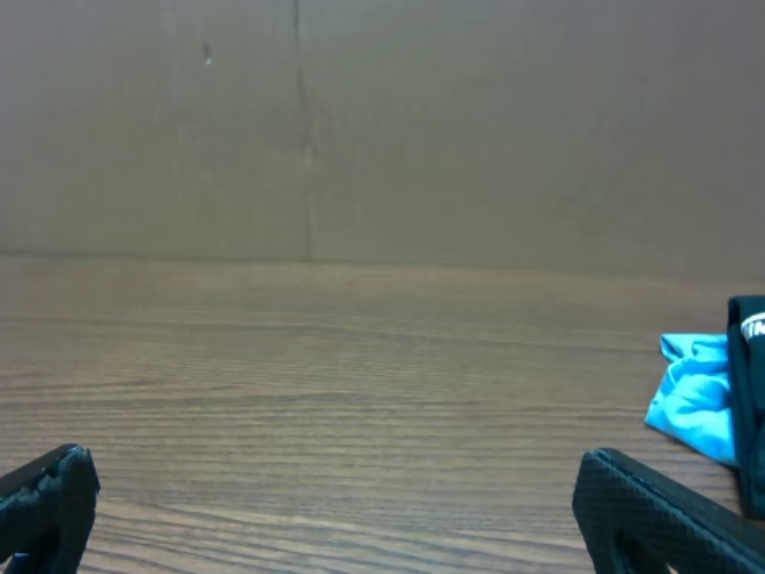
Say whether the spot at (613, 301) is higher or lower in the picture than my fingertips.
higher
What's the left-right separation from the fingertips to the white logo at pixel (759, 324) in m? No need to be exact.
right: 0.29 meters
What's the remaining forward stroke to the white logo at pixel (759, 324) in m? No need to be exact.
0.24 meters
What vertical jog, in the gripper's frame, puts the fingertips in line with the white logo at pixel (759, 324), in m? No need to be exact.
down: 0.10 meters
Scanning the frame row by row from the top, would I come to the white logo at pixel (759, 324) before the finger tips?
yes
